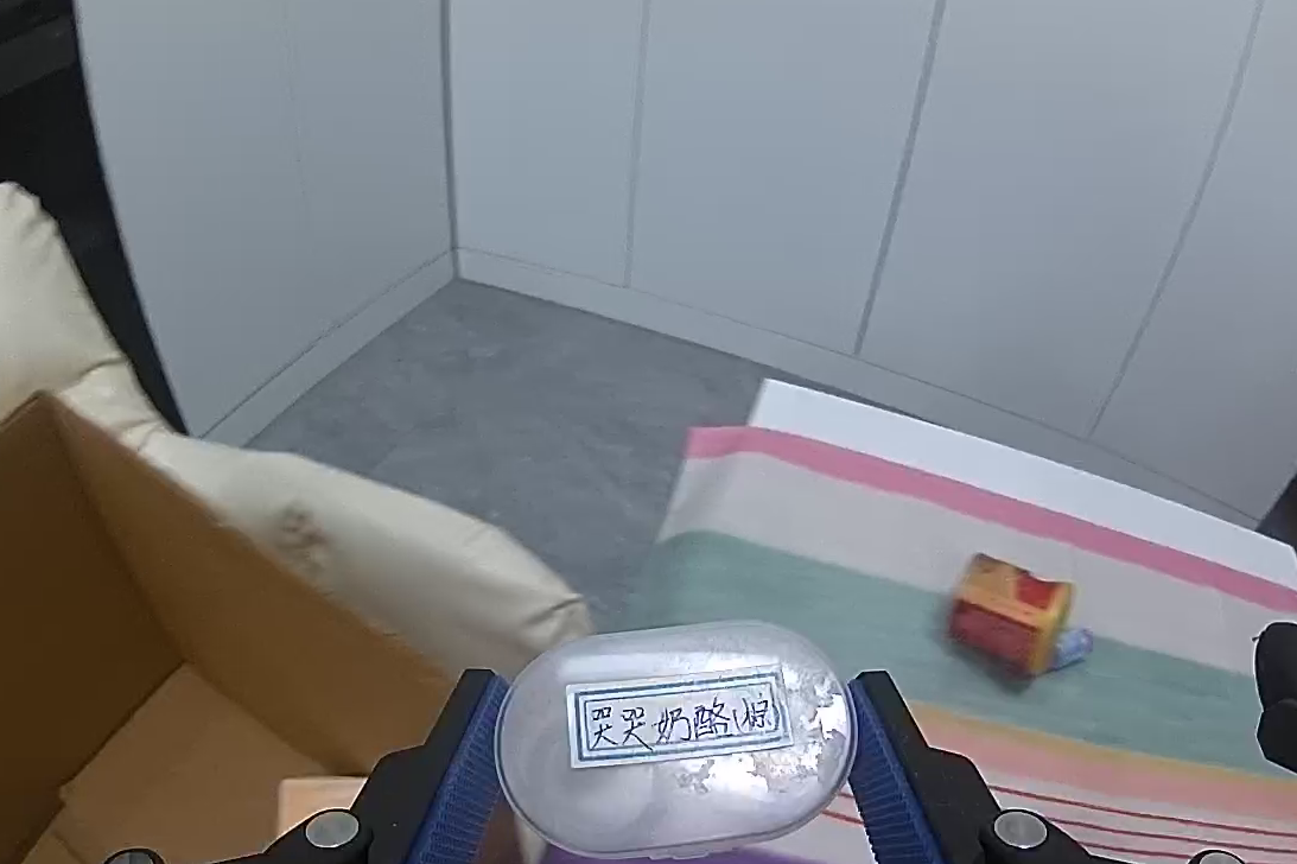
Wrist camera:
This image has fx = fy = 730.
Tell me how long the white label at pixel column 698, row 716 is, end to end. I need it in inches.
1.3
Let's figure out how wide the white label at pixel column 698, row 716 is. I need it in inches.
0.5
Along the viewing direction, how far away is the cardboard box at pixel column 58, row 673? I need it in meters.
0.285
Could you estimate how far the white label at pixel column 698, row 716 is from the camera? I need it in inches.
4.1
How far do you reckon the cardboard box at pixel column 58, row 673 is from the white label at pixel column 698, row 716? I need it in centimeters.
38.7
